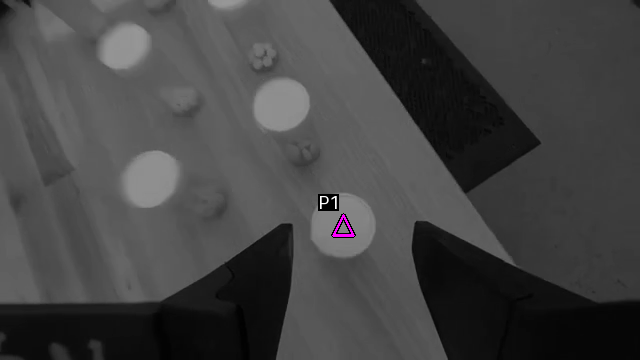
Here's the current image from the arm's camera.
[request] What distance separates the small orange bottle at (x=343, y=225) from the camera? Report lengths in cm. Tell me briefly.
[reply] From the lens, the small orange bottle at (x=343, y=225) is about 13.1 centimeters away.
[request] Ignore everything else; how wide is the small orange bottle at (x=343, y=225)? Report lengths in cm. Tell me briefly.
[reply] To fit around the small orange bottle at (x=343, y=225), the fingers should spread 2.6 centimeters.
